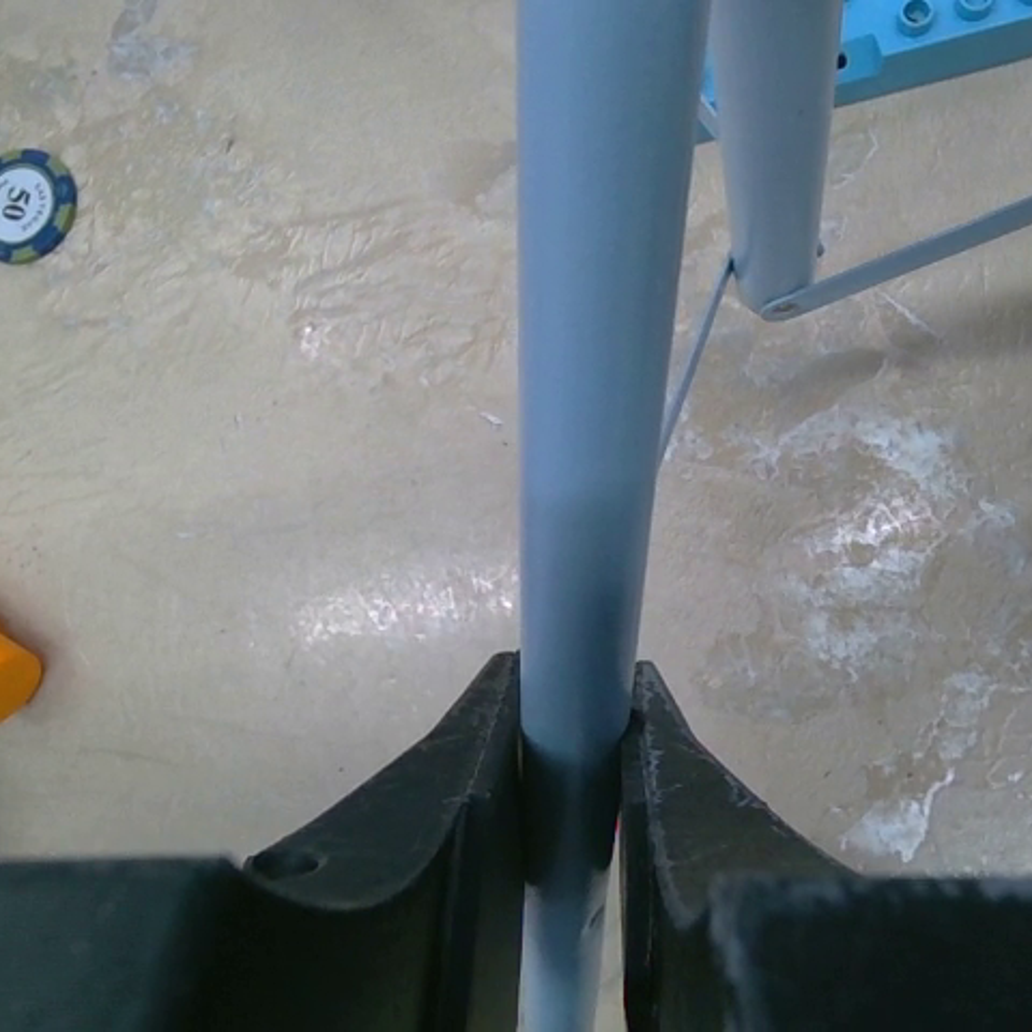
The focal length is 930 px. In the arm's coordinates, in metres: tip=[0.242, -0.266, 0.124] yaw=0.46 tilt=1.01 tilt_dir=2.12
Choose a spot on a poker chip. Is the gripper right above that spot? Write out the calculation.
Poker chip: pixel (24, 188)
Going straight down, the gripper lands at: (651, 676)
Gap right in the image ≈ -0.210 m
Gap up in the image ≈ 0.161 m
Image right, in the arm's axes = (cos(yaw), sin(yaw)) = (cos(0.46), sin(0.46)) = (0.896, 0.444)
Image up, in the arm's axes = (-sin(yaw), cos(yaw)) = (-0.444, 0.896)
Move = gap right × image right + gap up × image up = -0.210 × (0.896, 0.444) + 0.161 × (-0.444, 0.896) = (-0.260, 0.051) m
Goal = tip + move = (0.242, -0.266) + (-0.260, 0.051) = (-0.018, -0.215) m
Distance to move = √((-0.260)² + 0.051²) = 0.265 m
Lined up (within 0.02 m)? 0.265 ≥ 0.02, so no
